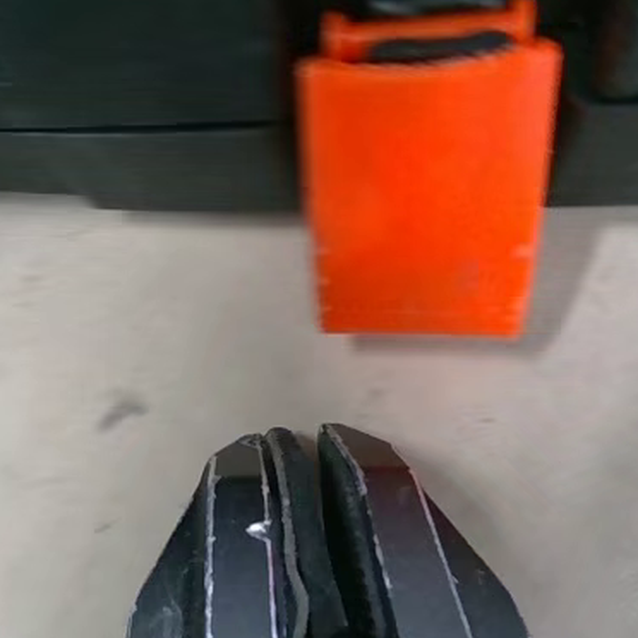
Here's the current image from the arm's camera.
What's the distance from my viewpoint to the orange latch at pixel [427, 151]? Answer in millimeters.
about 74 mm
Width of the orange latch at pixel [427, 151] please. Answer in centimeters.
about 2.6 cm
